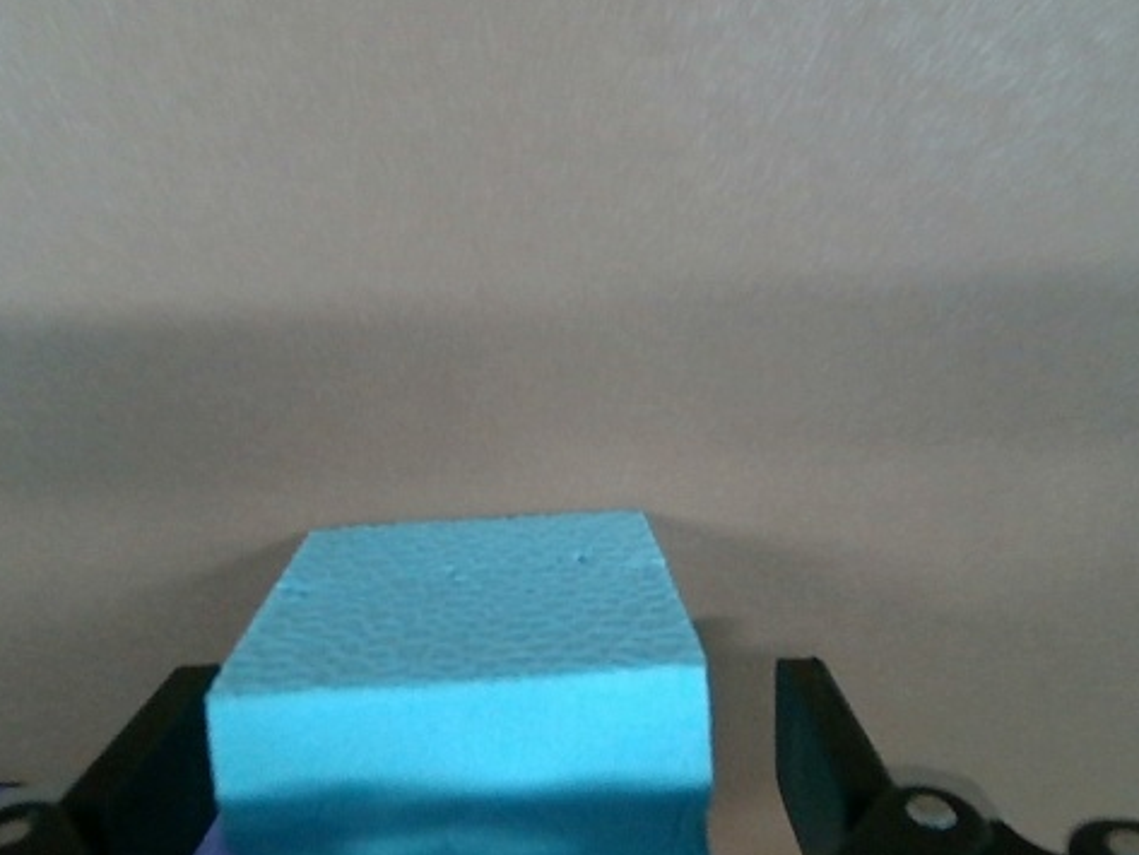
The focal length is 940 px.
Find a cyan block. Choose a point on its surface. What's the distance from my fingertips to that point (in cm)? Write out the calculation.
Where the fingertips would meet: at (505, 673), depth ≈ 16.4 cm
Cyan block: at (461, 709), depth ≈ 10.6 cm
Ahead = object depth - fingertip depth = 10.6 - 16.4 = -5.8 cm
Right of the fingertips ≈ -0.1 cm
Down from the fingertips ≈ -1.7 cm
Total distance = √(ahead² + right² + down²) = √((-5.8)² + (-0.1)² + (-1.7)²) = 6.0 cm
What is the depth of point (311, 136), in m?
0.156
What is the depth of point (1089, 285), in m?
0.165
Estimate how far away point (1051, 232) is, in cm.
16.3
